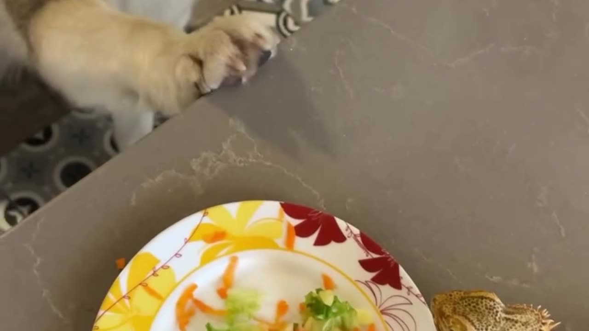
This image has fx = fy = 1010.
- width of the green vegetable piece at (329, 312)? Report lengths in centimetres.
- 3cm
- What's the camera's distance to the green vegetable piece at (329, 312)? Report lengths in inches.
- 30in
